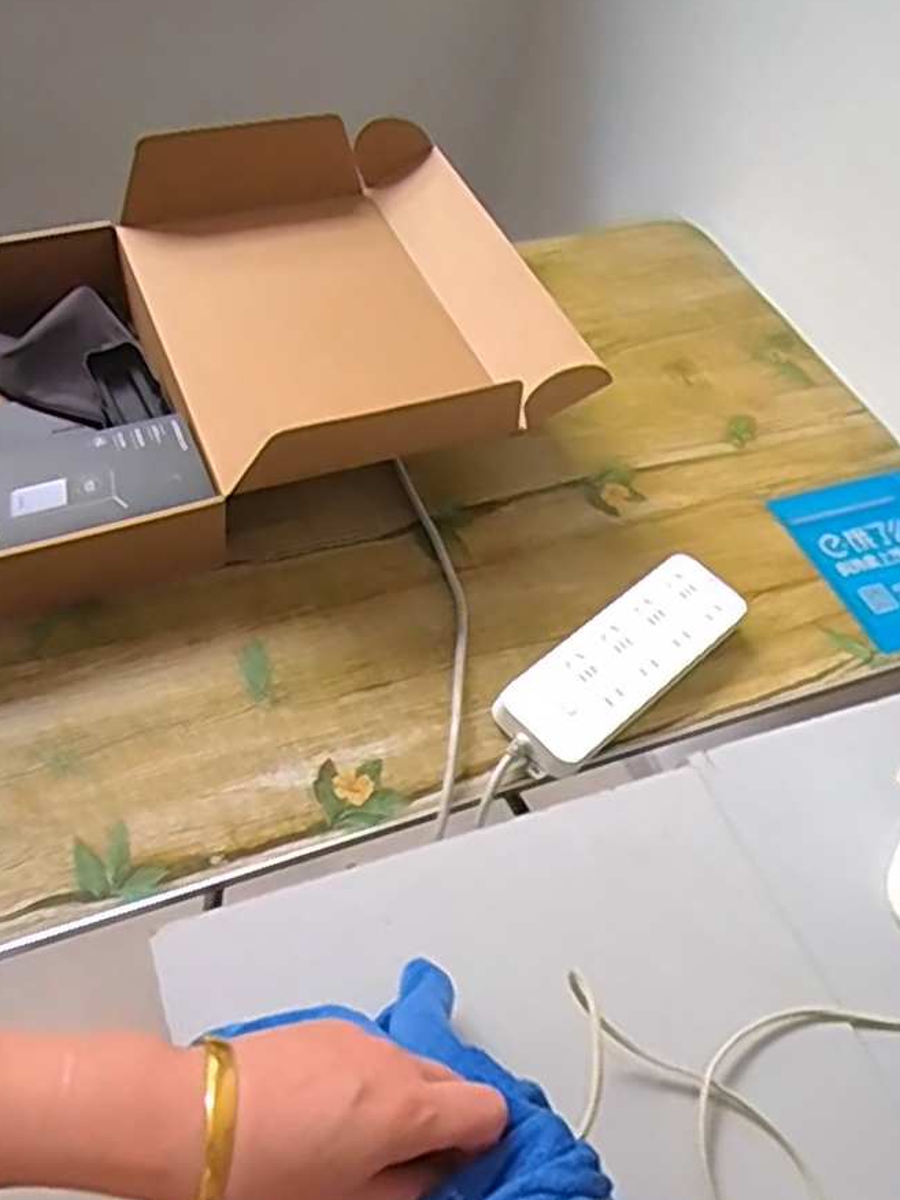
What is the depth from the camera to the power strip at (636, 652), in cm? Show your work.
Edges: (521, 743), (718, 576)
True span across the line of sight ~ 19.7 cm
Apparent span = sqrt((718 - 521)**2 + (743 - 576)**2) = 258 px
Focal length ~ 930 px
Distance = focal length * true span / apparent span = 930 * 19.7 / 258 = 71.0 cm
